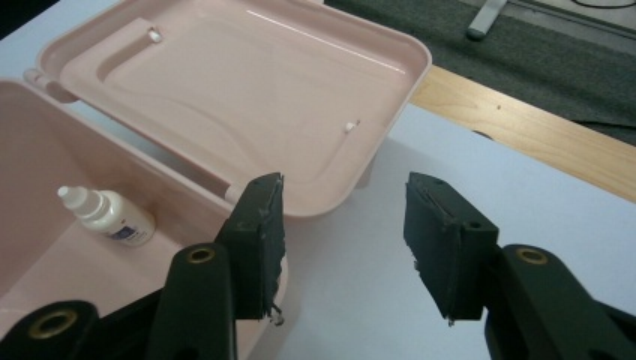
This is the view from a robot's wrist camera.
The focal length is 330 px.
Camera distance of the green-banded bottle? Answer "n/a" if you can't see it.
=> n/a
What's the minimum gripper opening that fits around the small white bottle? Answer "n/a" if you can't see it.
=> Approx. 0.028m
